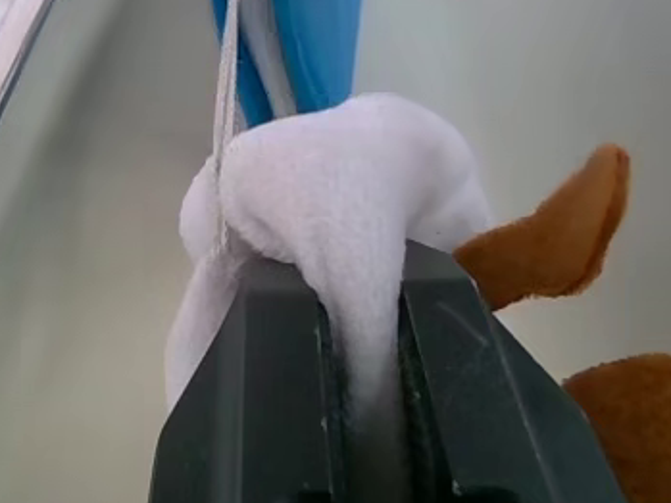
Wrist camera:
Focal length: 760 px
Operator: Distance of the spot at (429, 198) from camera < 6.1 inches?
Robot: yep
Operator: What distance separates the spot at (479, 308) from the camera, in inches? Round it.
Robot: 3
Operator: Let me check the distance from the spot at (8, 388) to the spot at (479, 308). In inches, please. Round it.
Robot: 5
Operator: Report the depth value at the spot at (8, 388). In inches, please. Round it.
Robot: 6
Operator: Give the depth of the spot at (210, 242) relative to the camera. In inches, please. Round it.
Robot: 4
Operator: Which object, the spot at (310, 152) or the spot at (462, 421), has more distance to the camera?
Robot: spot at (310, 152)
